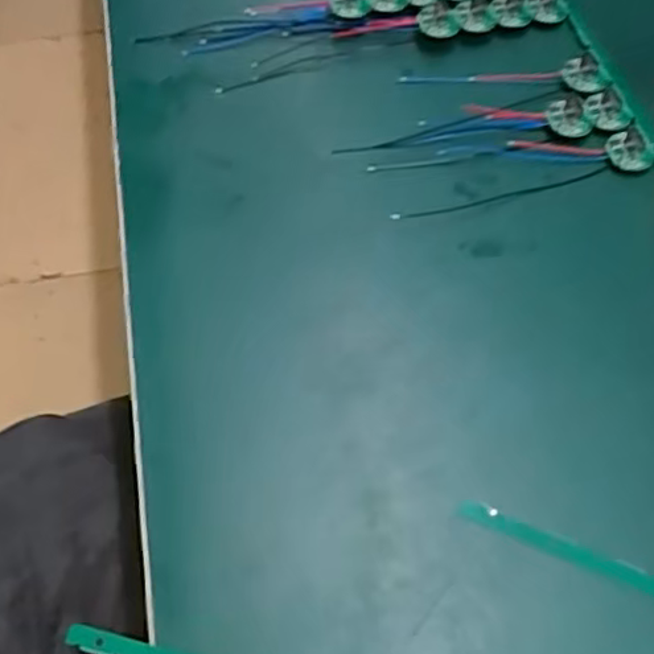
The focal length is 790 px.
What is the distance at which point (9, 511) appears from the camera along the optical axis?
1.183 feet

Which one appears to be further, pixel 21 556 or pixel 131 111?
pixel 21 556

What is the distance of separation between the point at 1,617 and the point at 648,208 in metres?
0.308

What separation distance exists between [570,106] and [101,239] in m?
1.267

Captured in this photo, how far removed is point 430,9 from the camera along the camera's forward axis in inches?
11.54

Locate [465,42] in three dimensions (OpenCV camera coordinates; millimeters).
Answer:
(50, -103, 292)

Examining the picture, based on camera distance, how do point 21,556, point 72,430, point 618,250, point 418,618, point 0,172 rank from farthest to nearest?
point 0,172 > point 72,430 > point 21,556 > point 618,250 > point 418,618

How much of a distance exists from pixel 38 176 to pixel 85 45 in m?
0.283

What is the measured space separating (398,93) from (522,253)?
76 millimetres

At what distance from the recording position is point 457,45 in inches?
11.48

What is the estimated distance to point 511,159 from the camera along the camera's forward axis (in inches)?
10.58

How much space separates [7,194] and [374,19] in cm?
122.5

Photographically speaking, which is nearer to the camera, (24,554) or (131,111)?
(131,111)

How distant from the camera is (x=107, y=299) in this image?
1.207 meters

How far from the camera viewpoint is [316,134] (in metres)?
0.272

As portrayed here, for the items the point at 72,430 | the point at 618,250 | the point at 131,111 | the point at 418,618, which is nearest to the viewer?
the point at 418,618

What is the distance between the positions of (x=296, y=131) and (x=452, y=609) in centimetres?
16.2

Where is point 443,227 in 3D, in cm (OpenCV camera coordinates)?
(3.7, -3.1, 25.1)

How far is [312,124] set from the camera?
0.274m

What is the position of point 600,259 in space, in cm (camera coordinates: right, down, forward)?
(8.6, -2.1, 25.2)

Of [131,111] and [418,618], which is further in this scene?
[131,111]

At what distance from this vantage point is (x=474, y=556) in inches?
8.03

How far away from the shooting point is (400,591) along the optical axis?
201 millimetres
